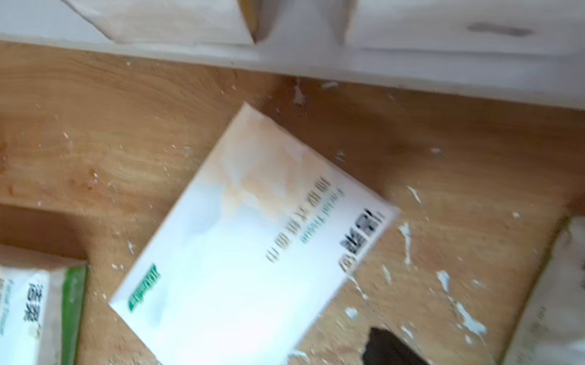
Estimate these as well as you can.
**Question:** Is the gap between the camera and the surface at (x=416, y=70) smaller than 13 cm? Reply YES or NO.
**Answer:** NO

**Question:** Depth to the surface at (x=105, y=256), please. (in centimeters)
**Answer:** approx. 27.6 cm

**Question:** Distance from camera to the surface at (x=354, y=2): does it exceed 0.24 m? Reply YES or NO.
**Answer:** NO

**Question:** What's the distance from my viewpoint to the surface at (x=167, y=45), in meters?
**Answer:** approx. 0.210 m

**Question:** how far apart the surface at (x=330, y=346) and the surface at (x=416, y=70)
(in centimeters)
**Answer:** approx. 15.4 cm

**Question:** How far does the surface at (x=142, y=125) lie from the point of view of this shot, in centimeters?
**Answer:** approx. 28.1 cm

